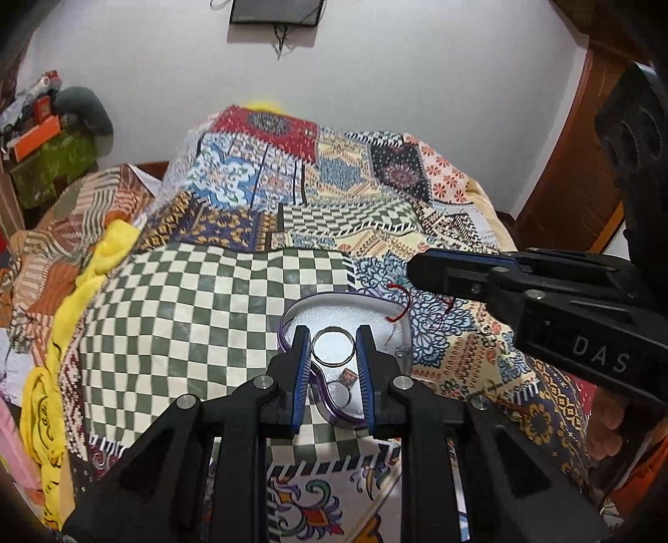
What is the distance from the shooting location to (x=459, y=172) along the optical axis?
0.61 m

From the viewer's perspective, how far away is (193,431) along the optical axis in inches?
2.09

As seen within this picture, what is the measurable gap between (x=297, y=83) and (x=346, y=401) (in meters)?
1.32

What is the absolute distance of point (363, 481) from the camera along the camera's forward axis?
0.407 ft

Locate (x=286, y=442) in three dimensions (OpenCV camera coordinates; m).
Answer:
(-0.032, 0.115, 0.141)

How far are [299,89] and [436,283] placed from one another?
4.261 feet

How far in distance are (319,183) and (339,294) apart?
341mm

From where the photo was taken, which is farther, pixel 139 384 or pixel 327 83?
pixel 327 83

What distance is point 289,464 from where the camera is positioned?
0.13 m

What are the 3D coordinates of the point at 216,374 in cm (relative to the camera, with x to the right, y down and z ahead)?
(-8.4, 7.5, 15.8)

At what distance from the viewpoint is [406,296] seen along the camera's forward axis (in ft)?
0.80

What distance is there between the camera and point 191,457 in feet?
0.15

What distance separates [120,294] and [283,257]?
0.16 m

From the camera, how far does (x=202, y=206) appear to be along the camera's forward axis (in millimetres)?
309

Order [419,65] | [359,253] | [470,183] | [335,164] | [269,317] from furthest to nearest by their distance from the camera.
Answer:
[419,65] → [470,183] → [335,164] → [359,253] → [269,317]

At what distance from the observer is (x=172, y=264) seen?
191 millimetres

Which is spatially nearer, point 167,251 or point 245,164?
point 167,251
